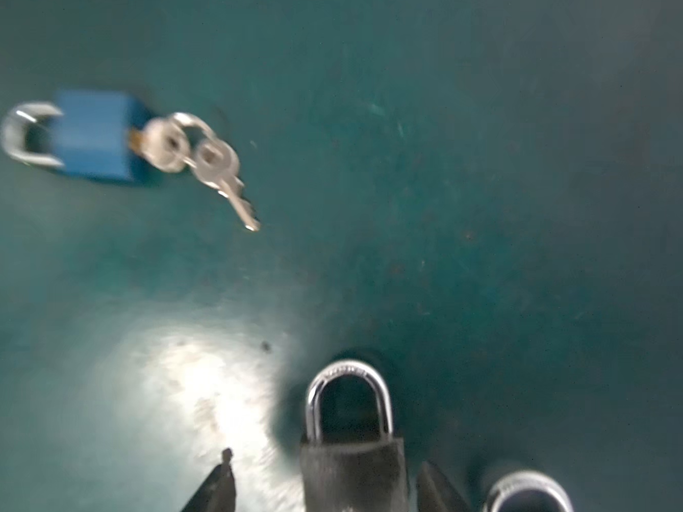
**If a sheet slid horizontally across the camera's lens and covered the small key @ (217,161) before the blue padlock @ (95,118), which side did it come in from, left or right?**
right

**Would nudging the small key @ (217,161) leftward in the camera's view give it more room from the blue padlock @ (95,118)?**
no

